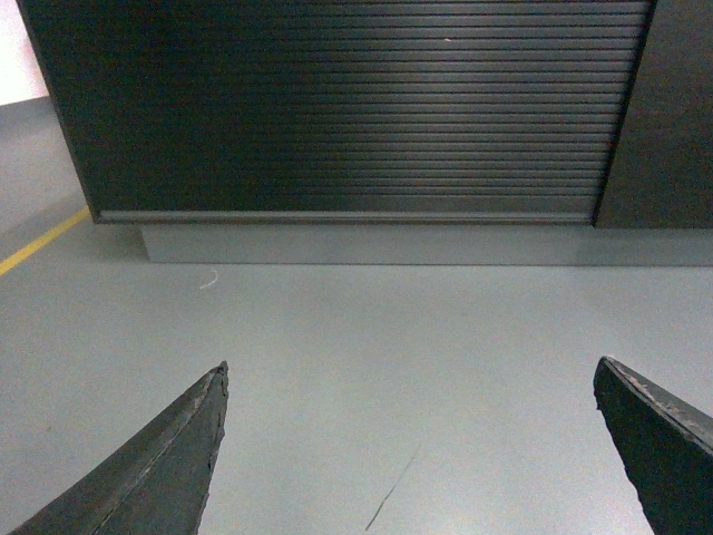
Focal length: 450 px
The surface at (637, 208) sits 112.7 centimetres from the camera.
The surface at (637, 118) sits 102.1 centimetres from the camera.
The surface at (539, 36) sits 95.8 centimetres from the camera.
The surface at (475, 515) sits 67.4 centimetres from the camera.
